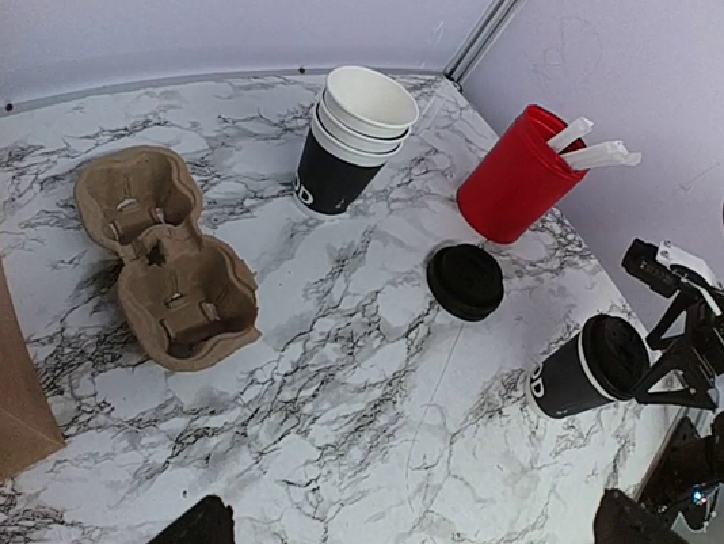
A mislabeled point sits on the black lid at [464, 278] although it was supposed to mark the brown pulp cup carrier. Is the mistake an offset to the left or right? Format: JSON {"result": "right"}
If I drag the brown pulp cup carrier straight toward the black lid, which way does it move in the image, left or right? Format: JSON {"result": "right"}
